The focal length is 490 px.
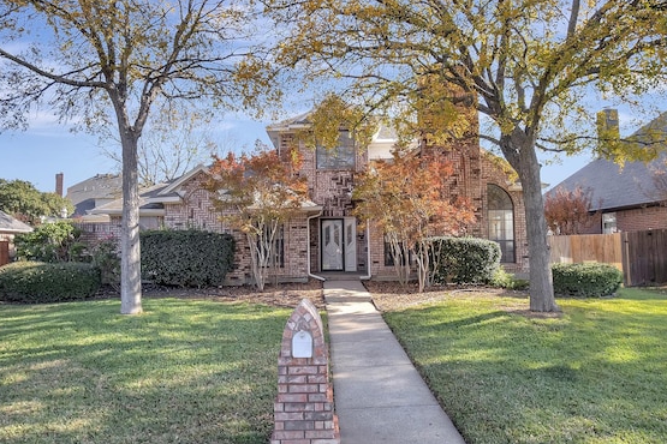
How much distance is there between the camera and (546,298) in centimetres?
928

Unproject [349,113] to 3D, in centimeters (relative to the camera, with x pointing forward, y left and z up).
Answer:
(1041, -32, 228)

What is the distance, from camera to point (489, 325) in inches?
331

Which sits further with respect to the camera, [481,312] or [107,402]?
[481,312]

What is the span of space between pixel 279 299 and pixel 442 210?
15.3ft

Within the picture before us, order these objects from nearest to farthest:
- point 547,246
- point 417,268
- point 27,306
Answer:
1. point 547,246
2. point 27,306
3. point 417,268

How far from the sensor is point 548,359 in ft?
21.1

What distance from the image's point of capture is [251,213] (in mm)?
13871

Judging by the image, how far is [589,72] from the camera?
8.29 meters

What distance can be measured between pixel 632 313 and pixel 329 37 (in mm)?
7767

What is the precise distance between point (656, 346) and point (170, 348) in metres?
6.90

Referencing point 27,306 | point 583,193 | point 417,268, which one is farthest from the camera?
point 583,193

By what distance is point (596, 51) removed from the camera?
8.00m

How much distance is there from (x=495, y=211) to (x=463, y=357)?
1172 centimetres

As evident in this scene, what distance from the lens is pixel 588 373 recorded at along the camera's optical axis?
19.2 ft

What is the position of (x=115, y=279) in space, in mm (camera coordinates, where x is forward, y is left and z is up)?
(13869, 6206, -1629)

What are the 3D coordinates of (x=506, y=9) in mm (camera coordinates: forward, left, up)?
(7973, -2742, 3387)

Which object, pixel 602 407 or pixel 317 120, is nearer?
pixel 602 407

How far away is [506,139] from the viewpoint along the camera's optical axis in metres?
10.00

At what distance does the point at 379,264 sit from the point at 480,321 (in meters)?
7.53

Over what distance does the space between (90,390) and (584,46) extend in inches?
334

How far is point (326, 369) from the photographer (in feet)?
12.4

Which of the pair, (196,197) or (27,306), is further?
(196,197)
